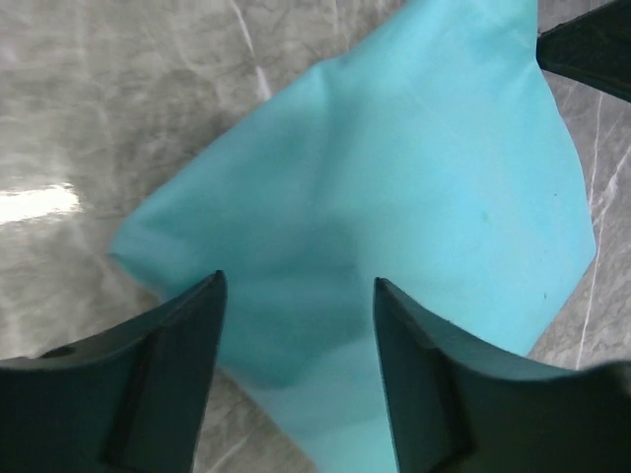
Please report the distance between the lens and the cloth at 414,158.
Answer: Looking through the camera, the cloth at 414,158 is about 17.5 cm away.
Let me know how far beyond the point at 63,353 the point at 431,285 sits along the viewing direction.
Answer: Compared with the point at 63,353, the point at 431,285 is farther from the lens by 11.0 cm.
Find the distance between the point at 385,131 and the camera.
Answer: The point at 385,131 lies at roughly 16.9 cm from the camera.
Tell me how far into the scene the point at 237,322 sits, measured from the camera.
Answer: The range from the camera to the point at 237,322 is 15.0 cm.
